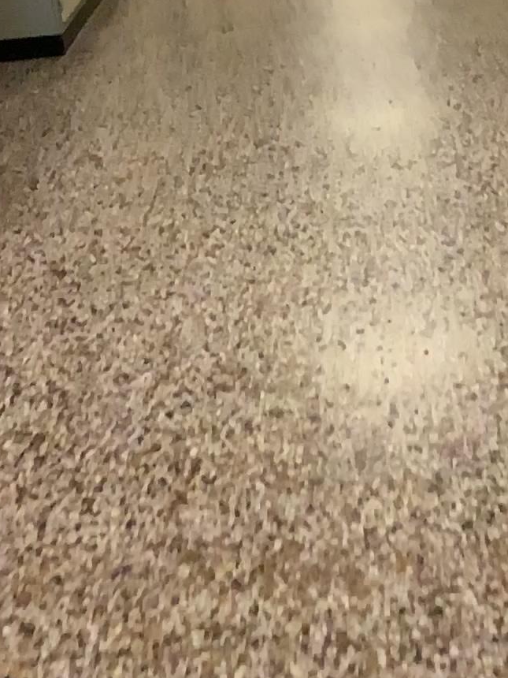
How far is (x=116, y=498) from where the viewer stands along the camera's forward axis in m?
2.51

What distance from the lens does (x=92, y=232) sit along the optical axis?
3660mm

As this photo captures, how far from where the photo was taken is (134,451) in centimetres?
265

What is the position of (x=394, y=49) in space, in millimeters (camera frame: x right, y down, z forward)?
(548, -1139, 4832)

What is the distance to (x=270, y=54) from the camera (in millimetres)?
4913

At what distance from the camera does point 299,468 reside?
2.53 meters

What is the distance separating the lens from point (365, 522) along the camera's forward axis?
2.35 meters

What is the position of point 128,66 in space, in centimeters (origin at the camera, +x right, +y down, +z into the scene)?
(-50, -108, 497)

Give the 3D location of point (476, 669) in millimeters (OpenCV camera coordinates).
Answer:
(347, 510, 1982)

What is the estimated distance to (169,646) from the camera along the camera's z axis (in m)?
2.12

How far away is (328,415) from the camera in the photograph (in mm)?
2687

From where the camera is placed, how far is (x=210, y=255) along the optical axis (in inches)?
135
